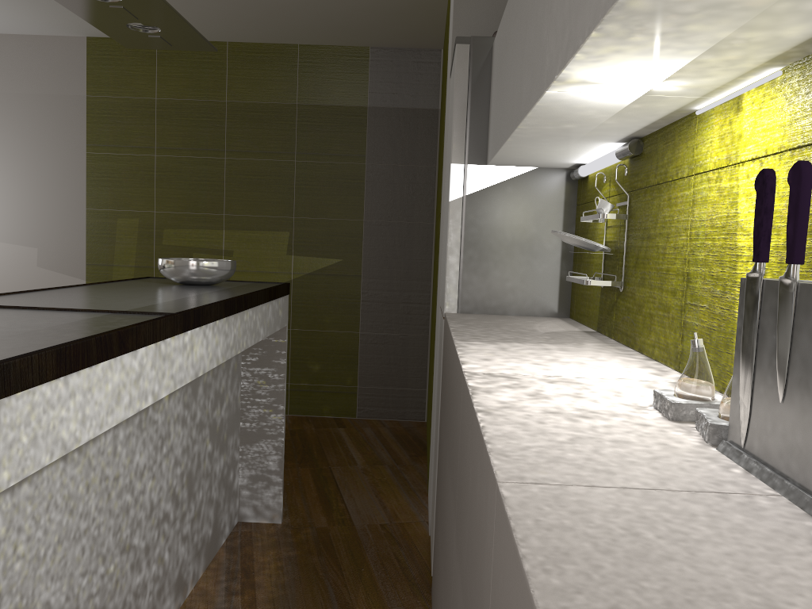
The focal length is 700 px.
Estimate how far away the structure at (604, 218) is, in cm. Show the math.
Endpoints: (619, 162), (599, 286)
Physical span: about 36.3 cm
Span in pixels = sqrt((619 - 599)^2 + (286 - 162)^2) = 126 px
Distance = focal length * physical span / span in pixels = 700 * 36.3 / 126 = 201.7 cm
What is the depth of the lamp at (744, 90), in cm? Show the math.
Endpoints: (695, 113), (782, 71)
Physical span: about 17.5 cm
Span in pixels = sqrt((782 - 695)^2 + (113 - 71)^2) = 97 px
Distance = focal length * physical span / span in pixels = 700 * 17.5 / 97 = 126.3 cm
